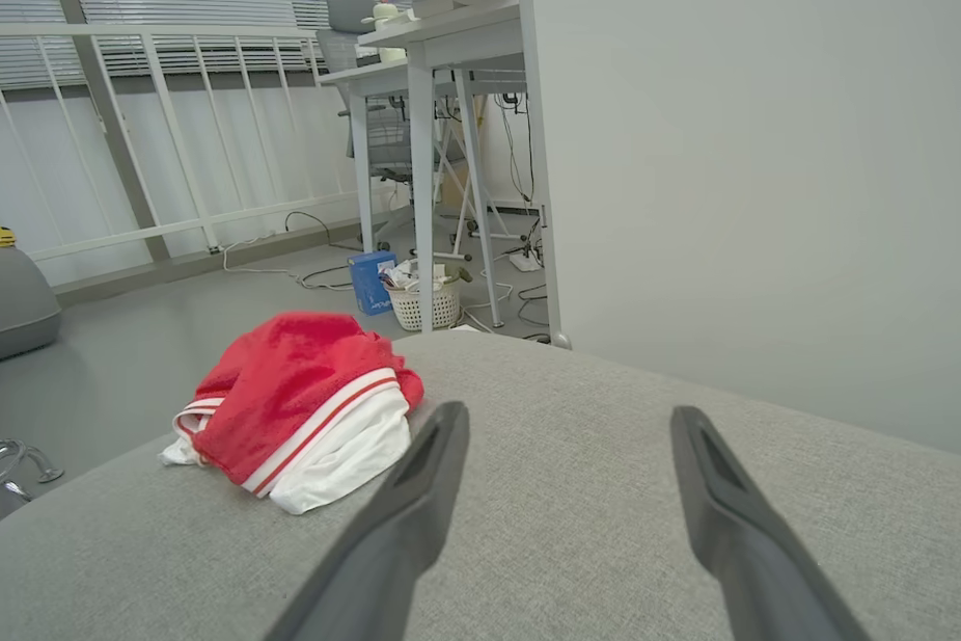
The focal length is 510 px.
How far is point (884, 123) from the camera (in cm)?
45.2
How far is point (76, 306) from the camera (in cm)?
235.1
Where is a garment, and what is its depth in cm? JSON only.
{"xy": [291, 419], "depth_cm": 35.3}
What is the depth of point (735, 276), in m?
0.615
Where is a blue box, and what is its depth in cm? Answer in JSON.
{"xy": [369, 263], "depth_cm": 177.2}
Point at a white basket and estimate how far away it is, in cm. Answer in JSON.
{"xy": [402, 297], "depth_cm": 163.5}
